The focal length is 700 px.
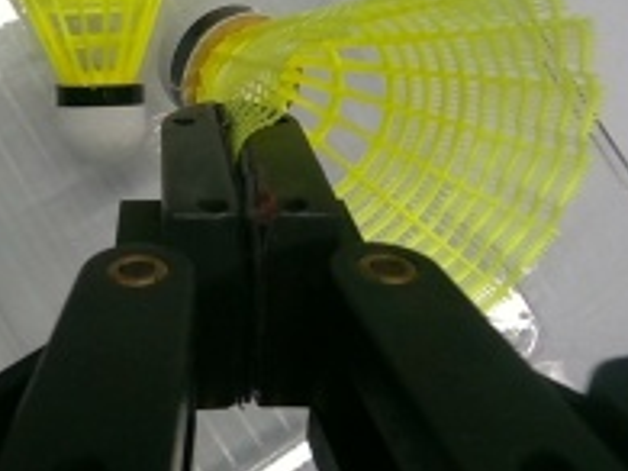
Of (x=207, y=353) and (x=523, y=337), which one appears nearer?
(x=207, y=353)

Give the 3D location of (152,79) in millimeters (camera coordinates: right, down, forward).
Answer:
(-53, -51, 222)

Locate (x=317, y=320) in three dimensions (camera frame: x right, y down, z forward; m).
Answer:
(0.000, 0.011, 0.089)

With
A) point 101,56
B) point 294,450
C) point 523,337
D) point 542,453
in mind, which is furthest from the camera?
point 523,337

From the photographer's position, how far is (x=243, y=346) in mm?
90

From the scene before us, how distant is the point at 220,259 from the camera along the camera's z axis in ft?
0.287

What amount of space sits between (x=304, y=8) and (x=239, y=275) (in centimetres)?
17.2

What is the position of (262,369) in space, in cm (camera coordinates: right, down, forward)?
(-0.7, 1.7, 9.0)

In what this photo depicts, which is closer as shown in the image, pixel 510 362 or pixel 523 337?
pixel 510 362

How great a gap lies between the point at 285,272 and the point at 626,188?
0.709 ft

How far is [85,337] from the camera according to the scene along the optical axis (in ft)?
0.218

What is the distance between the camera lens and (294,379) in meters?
0.091

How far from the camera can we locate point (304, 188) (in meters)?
0.094

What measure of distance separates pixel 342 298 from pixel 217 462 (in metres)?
0.162

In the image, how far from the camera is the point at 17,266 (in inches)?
8.16

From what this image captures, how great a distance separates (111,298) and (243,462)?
16.6cm

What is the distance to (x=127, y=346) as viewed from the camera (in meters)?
0.066

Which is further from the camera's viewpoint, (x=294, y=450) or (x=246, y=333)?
(x=294, y=450)

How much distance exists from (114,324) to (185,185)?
0.029m

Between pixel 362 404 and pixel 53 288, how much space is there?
0.158 m

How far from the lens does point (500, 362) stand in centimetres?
7.0

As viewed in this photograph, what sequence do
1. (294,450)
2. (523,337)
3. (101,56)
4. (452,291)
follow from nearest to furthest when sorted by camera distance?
(452,291) < (101,56) < (294,450) < (523,337)

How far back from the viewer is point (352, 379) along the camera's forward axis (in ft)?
0.256
